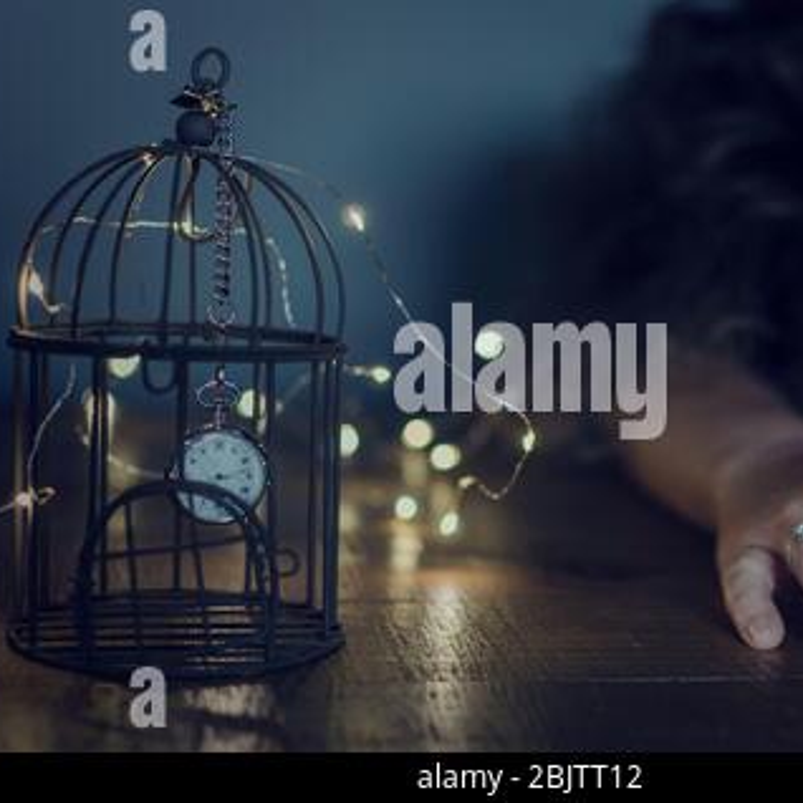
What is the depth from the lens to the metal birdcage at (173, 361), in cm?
84.4
